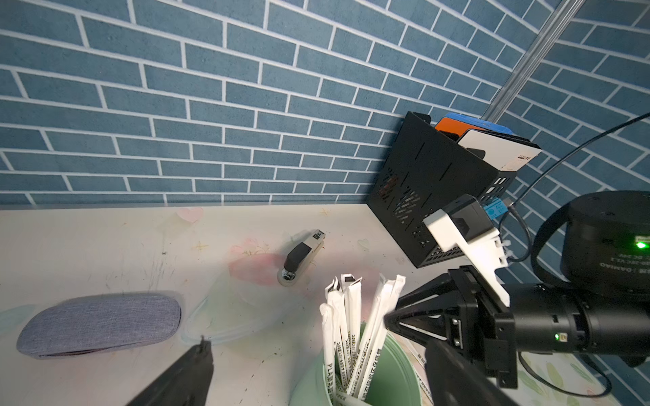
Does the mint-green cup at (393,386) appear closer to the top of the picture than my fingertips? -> No
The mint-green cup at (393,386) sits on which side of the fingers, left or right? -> Right
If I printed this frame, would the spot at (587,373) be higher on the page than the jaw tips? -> No
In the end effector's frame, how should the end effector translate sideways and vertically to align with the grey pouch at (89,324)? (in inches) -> 11.5 inches left, then 6.2 inches down
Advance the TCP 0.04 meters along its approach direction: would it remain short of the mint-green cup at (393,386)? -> Yes
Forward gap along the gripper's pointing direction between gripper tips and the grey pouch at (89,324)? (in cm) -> About 13.9 centimeters
